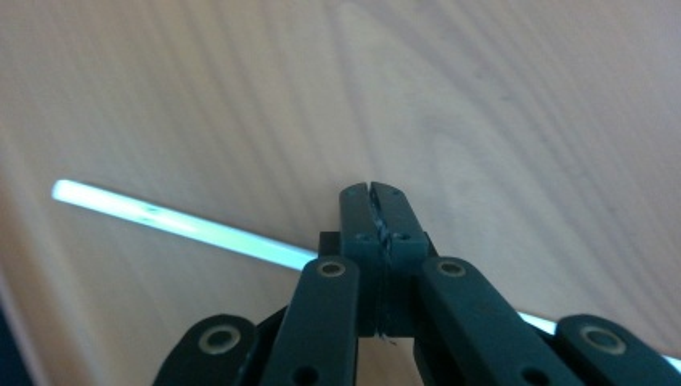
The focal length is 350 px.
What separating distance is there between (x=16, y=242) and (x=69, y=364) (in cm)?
4.5

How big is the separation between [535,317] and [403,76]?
87 millimetres

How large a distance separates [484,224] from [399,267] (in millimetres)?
49

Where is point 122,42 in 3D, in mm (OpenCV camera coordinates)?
(-76, -52, 121)

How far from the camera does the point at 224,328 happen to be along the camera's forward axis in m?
0.058

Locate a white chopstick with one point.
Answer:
(175, 221)

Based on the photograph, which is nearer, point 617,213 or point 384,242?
point 384,242

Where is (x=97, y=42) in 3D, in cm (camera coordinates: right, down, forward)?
(-8.5, -5.3, 12.2)

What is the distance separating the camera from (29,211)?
11.8 centimetres

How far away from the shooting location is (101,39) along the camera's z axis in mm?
122

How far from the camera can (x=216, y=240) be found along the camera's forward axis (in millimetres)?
114

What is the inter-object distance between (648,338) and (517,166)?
65 mm

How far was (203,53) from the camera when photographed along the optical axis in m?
0.120

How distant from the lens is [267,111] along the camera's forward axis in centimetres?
11.7

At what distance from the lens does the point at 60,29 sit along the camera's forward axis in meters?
0.123

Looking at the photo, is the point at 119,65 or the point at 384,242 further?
the point at 119,65

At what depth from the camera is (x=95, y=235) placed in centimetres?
11.6

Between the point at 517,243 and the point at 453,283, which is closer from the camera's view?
the point at 453,283
